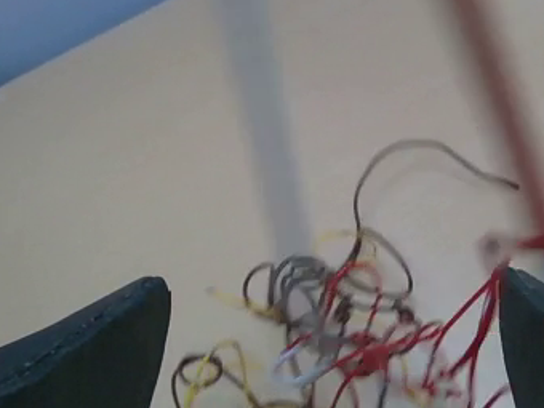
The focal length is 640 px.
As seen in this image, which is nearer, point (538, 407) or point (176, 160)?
point (538, 407)

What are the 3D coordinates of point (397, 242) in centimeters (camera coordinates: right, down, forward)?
(6.0, 1.8, 29.5)

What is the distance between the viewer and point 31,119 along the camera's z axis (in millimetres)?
480

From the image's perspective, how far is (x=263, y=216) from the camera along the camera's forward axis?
33.6 centimetres

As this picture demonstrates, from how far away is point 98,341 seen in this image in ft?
0.37

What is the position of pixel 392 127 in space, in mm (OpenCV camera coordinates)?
(67, -42, 345)

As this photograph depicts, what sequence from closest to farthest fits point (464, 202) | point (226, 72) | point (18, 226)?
point (464, 202), point (18, 226), point (226, 72)

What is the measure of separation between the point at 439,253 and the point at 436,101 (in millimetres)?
102

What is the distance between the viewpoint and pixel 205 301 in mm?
314

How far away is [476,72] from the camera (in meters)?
0.35

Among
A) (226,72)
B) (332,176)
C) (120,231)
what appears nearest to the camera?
(332,176)

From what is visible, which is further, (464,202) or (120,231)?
(120,231)

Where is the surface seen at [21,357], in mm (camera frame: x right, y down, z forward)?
(-37, 23, 99)

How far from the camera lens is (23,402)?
0.292 ft

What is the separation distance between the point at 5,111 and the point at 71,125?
0.253 feet

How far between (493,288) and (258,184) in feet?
0.48

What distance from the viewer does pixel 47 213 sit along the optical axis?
1.319 ft

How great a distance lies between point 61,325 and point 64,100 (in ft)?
1.30

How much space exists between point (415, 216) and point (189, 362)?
12.5 centimetres

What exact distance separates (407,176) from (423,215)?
0.091ft

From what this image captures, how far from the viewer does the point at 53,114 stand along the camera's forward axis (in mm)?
474

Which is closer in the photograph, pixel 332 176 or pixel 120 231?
pixel 332 176

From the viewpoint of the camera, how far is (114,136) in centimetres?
43.1
